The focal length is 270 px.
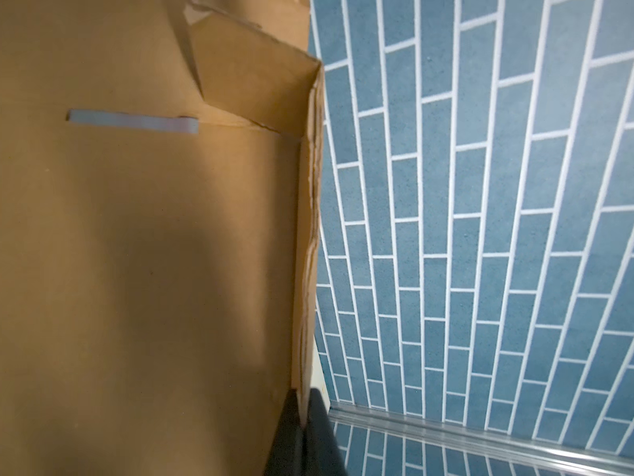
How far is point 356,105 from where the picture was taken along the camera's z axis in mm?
392

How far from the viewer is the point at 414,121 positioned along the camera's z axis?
0.380m

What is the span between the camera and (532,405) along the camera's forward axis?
1.734ft

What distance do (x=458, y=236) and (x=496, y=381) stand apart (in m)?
0.305

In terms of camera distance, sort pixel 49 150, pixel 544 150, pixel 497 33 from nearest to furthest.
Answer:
pixel 49 150 < pixel 497 33 < pixel 544 150

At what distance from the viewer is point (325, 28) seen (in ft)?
1.194

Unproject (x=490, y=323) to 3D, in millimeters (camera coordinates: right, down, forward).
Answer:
(296, 137, 477)

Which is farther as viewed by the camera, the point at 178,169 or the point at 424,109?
the point at 424,109

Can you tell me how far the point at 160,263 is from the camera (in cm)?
10.4

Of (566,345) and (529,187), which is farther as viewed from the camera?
(566,345)

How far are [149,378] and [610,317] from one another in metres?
0.590

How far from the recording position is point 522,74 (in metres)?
0.330

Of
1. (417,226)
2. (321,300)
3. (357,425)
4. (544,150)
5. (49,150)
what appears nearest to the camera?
(49,150)

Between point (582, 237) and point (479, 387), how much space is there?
0.326 meters

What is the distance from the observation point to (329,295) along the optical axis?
554 mm

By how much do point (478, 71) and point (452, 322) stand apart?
368 millimetres

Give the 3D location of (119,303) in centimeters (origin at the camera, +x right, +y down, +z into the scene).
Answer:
(-7.7, 2.4, 9.8)

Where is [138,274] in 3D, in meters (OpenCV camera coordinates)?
(-0.071, 0.014, 0.101)

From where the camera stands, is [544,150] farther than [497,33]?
Yes

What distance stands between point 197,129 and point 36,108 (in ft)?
0.191

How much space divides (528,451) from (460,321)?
32.7cm

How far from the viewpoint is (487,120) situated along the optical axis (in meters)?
0.357

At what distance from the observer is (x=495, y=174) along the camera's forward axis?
14.95 inches
